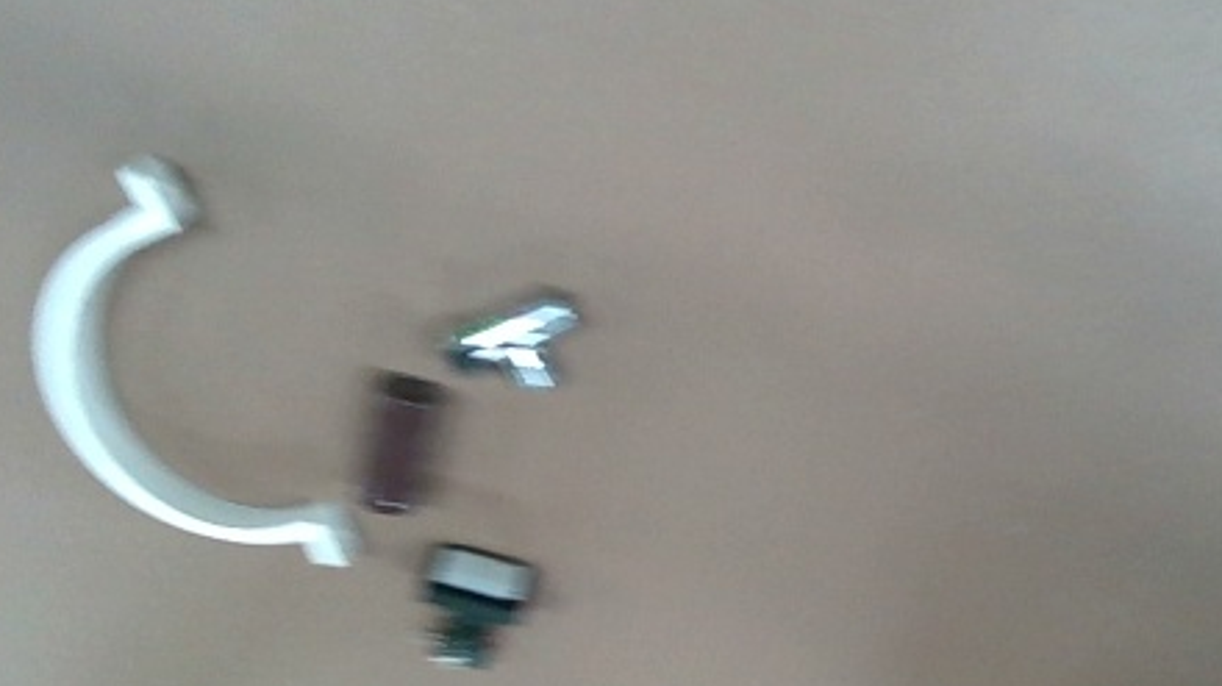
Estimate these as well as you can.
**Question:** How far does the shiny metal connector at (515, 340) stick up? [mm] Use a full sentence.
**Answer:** The shiny metal connector at (515, 340) stands 16mm high.

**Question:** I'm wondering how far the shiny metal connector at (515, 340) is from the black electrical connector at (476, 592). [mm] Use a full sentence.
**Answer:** distance from the black electrical connector at (476, 592) to the shiny metal connector at (515, 340) is roughly 127mm

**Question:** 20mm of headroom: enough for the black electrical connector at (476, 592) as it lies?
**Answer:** nope

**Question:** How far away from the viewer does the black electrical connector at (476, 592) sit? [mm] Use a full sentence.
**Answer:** In this image, the depth of the black electrical connector at (476, 592) is roughly 519mm.

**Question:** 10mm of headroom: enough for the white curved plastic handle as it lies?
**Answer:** nope

